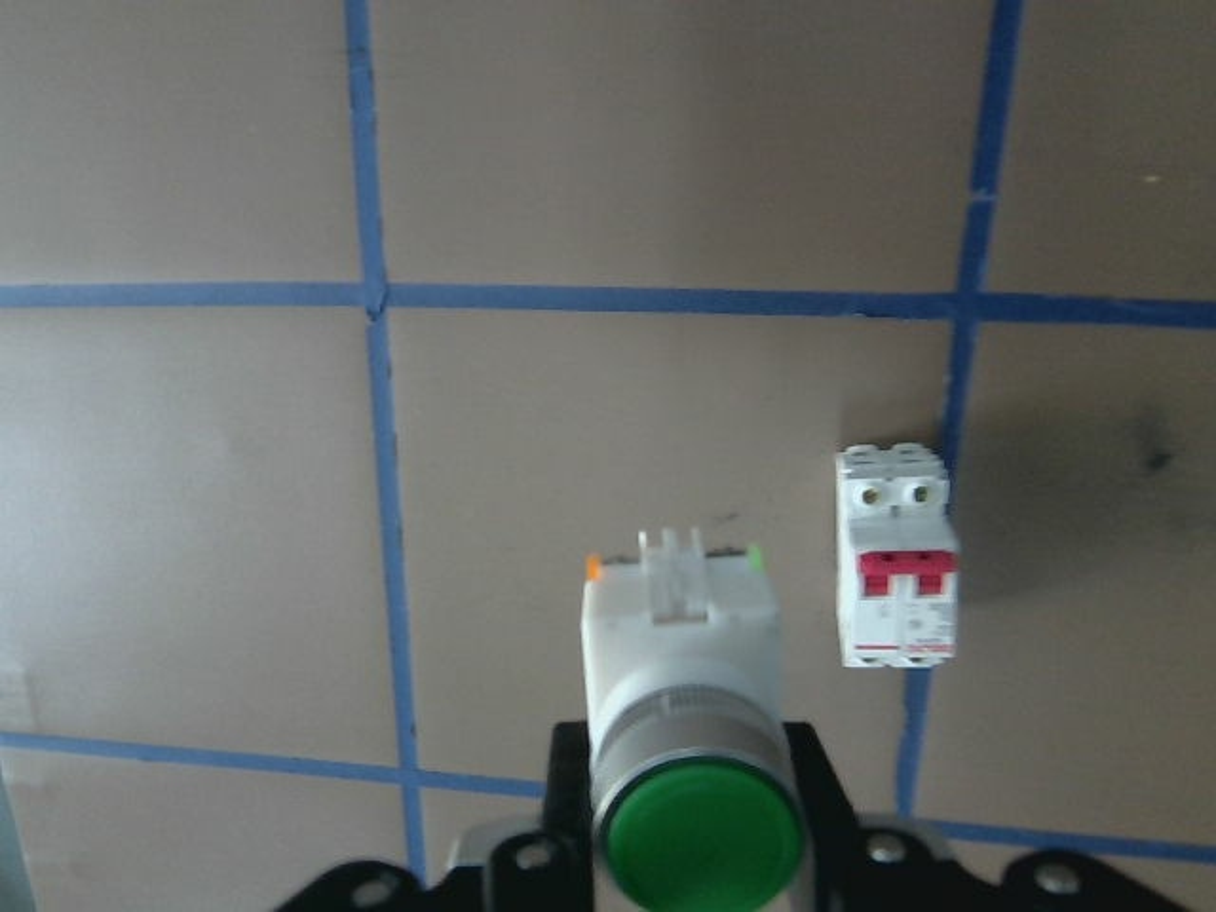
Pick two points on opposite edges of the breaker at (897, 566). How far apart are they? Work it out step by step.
Actual size: about 8.4 cm
Opposite edges: (896, 445), (899, 665)
Size in pixels = sqrt((899 - 896)^2 + (665 - 445)^2) = 220 px
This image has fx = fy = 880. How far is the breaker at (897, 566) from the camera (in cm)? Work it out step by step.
Depth = focal length * actual size / size in pixels = 880 * 8.4 / 220 = 33.6 cm
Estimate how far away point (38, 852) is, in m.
0.503
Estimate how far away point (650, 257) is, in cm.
34.9
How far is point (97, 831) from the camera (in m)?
0.491
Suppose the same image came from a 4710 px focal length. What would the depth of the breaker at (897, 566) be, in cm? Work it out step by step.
Depth = focal length * actual size / size in pixels = 4710 * 8.4 / 220 = 179.8 cm
